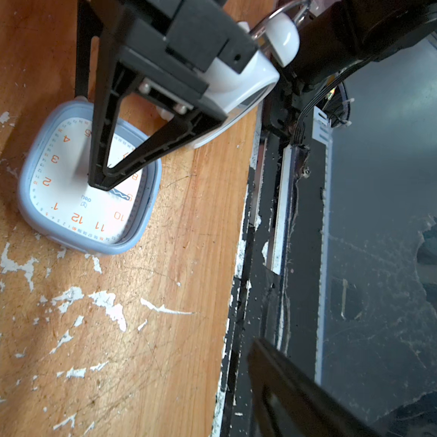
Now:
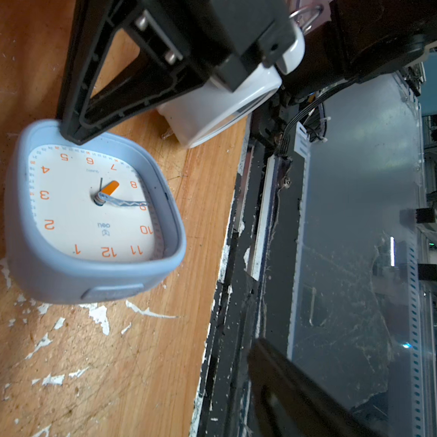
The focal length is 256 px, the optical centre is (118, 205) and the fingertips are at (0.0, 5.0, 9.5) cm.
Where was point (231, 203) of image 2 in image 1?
[245, 198]
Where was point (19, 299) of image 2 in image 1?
[41, 300]
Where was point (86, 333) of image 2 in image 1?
[104, 330]
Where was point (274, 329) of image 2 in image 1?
[300, 323]
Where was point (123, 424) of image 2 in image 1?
[144, 415]
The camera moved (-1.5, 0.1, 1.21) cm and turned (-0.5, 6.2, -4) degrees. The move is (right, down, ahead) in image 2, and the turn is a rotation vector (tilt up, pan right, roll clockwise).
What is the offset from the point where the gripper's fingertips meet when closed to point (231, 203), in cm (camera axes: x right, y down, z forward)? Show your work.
Same point in image 1: (245, 198)
Lens distortion: small
Without the rotation = (245, 198) rotated by (0.5, -6.2, 4) degrees = (212, 204)
Parallax in x = 212 − 231 = -19 px
Pixels from centre = 212 − 118 = 94 px
Depth = (focal length × move right − pixels from centre × move ahead) / parallax = (256 × (-1.5) − 94 × 1.21) / (-19) = (-384 − 113.74) / (-19) = -497.74 / (-19) = 26.2 cm
Right of the camera = (x − centre x) × depth / focal length = (231 − 118) × 26.2 / 256 = 11.6 cm
Down from the camera = (y − centre y) × depth / focal length = (203 − 205) × 26.2 / 256 = -0.2 cm
From the fingertips = (right, down, depth) − fingertips = (11.6, -0.2, 26.2) − (0.0, 5.0, 9.5) = (11.6, -5.2, 16.7) cm
Would the fingertips close on that exact spot? no
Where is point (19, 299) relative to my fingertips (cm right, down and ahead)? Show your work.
Same point in image 1: (41, 300)
Lens distortion: small
Without the rotation = (41, 300) rotated by (0.5, -6.2, 4) degrees = (3, 295)
Parallax in x = 3 − 19 = -16 px
Pixels from centre = 3 − 118 = -115 px
Depth = (focal length × move right − pixels from centre × move ahead) / parallax = (256 × (-1.5) − (-115) × 1.21) / (-16) = (-384 − (-139.15)) / (-16) = -244.85 / (-16) = 15.3 cm
Right of the camera ≈ -5.9 cm
Down from the camera ≈ 5.3 cm
From the fingertips = (right, down, depth) − fingertips = (-5.9, 5.3, 15.3) − (0.0, 5.0, 9.5) = (-5.9, 0.3, 5.8) cm
Would the fingertips close on that exact spot? no
